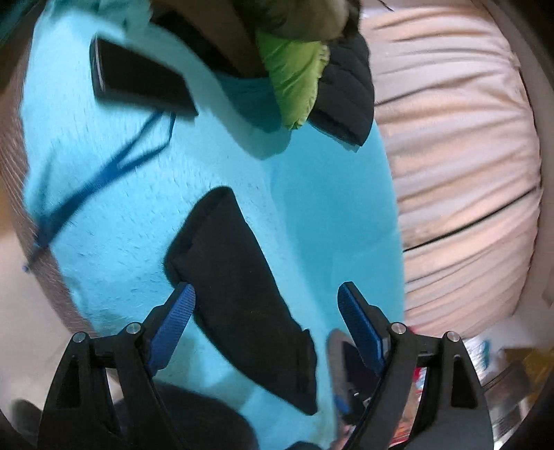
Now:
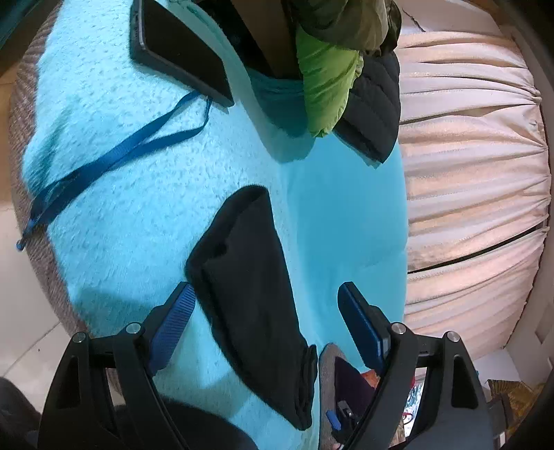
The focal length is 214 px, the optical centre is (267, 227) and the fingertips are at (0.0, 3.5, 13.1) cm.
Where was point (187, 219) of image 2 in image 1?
[160, 225]
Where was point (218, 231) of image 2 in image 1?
[190, 231]
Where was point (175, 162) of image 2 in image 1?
[144, 178]
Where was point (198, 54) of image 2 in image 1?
[156, 76]
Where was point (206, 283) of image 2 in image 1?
[180, 277]
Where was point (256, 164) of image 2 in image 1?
[229, 165]
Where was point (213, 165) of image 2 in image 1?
[181, 174]
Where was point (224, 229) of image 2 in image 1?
[194, 230]
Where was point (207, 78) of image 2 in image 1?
[168, 97]
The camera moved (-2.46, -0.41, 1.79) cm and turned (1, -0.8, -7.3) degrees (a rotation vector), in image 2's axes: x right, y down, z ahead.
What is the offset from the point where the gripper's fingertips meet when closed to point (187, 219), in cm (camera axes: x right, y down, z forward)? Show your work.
Same point in image 1: (160, 225)
Lens distortion: too large to triangulate
Depth by eye ≈ 12.3 cm
Right of the camera ≈ -4.8 cm
Down from the camera ≈ -0.5 cm
From the fingertips = (right, down, depth) - fingertips = (-4.8, -0.5, 12.3) - (0.0, 3.5, 13.1) = (-4.8, -4.0, -0.8) cm
If I closed now, would that point be between the fingertips? no
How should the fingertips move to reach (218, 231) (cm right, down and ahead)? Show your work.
Same point in image 1: (190, 231)
Lens distortion: too large to triangulate
Depth by eye ≈ 14.3 cm
Right of the camera = (x - centre x) * depth / focal length = (218 - 267) * 14.3 / 214 = -3.3 cm
Down from the camera = (y - centre y) * depth / focal length = (231 - 227) * 14.3 / 214 = 0.3 cm
From the fingertips = (right, down, depth) - fingertips = (-3.3, 0.3, 14.3) - (0.0, 3.5, 13.1) = (-3.3, -3.2, 1.2) cm
If I closed now, would that point be between the fingertips? no
